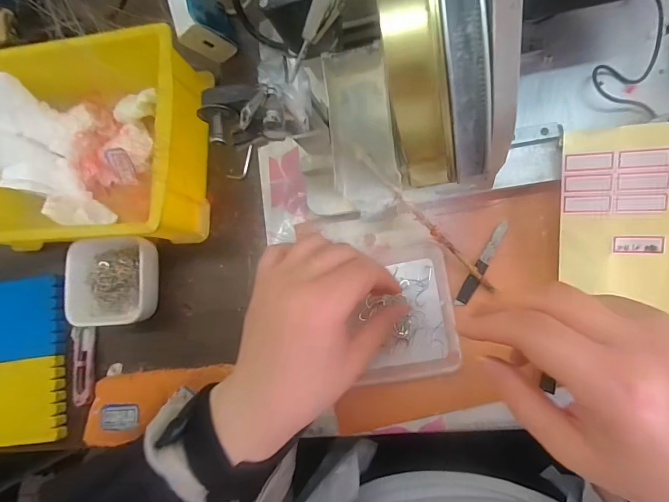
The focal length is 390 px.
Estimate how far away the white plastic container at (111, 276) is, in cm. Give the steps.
Edge pixels: (64, 282), (159, 282)
True span ≈ 9.3 cm
Apparent span = 159 − 64 = 95 px
Depth = focal length × true span / apparent span = 390 × 9.3 / 95 = 38.2 cm
